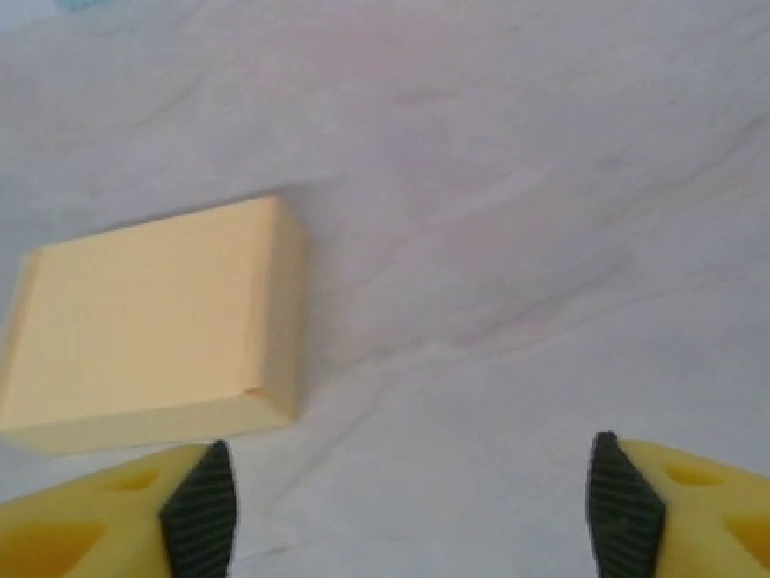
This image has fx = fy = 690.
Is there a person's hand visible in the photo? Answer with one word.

No

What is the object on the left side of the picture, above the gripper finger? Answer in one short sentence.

It is a plain, pale yellow or cream box-shaped object.

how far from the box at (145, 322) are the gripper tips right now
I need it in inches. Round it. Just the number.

11

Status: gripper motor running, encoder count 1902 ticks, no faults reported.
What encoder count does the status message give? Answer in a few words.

1902 ticks

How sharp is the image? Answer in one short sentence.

The image is soft and slightly blurry.

